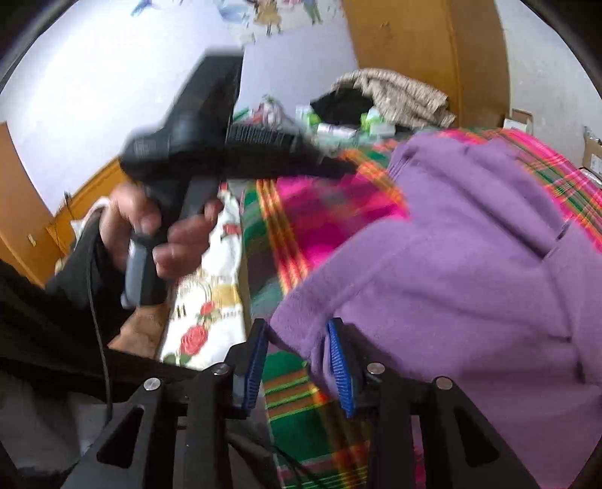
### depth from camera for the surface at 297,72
roughly 1.066 meters

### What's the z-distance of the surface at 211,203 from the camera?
roughly 0.159 meters

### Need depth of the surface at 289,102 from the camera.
roughly 1.198 meters

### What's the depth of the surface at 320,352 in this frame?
roughly 0.121 meters

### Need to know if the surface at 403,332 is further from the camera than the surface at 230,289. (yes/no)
no

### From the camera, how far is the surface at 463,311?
roughly 0.109 meters

